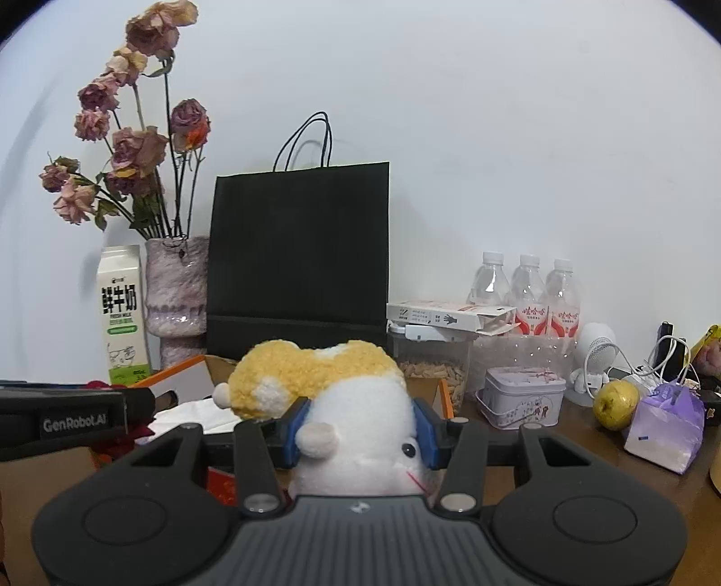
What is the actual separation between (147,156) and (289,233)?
225mm

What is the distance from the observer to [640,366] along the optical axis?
0.482m

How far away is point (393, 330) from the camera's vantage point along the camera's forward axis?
414mm

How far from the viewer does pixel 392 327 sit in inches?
16.26

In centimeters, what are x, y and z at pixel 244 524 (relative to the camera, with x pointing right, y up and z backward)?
(-2.1, -3.5, -4.9)

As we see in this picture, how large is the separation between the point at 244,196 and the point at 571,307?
503 mm

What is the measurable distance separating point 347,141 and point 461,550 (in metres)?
0.551

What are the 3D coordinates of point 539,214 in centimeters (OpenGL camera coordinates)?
(28.7, 17.8, -46.6)

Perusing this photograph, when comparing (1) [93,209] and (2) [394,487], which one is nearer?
(2) [394,487]

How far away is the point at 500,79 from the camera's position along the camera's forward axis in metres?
0.424

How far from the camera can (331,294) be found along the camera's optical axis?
410 millimetres

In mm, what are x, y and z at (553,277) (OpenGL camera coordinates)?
(306, 76, -467)

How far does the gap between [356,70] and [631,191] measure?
0.538 metres

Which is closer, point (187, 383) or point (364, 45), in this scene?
point (187, 383)

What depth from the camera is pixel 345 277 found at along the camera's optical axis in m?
0.403

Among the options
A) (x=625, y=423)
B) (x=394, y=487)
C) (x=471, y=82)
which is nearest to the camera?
(x=394, y=487)

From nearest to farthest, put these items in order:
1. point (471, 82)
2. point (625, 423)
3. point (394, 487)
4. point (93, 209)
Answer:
point (394, 487)
point (625, 423)
point (93, 209)
point (471, 82)

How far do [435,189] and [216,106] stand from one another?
43.4cm

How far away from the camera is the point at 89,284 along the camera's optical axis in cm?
58.3

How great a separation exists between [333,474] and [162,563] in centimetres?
6.8

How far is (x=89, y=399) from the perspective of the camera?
92mm

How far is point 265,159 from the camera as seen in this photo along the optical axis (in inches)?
19.67

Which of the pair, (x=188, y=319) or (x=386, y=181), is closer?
(x=386, y=181)
